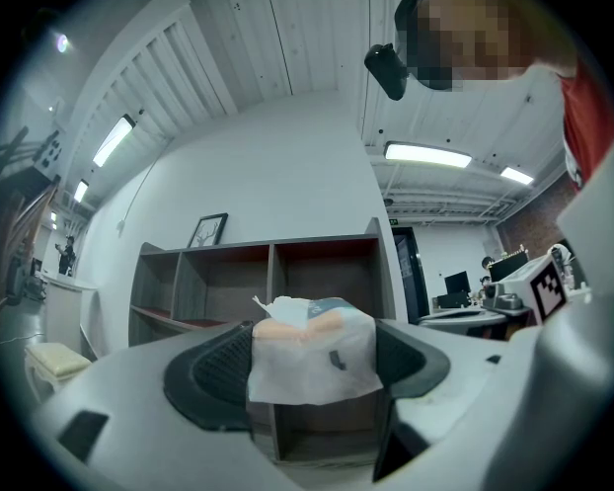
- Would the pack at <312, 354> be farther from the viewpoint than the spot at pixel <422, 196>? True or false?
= False
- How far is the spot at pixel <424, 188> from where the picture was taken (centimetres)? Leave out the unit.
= 205
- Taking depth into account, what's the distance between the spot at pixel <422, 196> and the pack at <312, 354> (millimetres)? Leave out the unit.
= 2993
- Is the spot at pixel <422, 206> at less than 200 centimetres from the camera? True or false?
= False
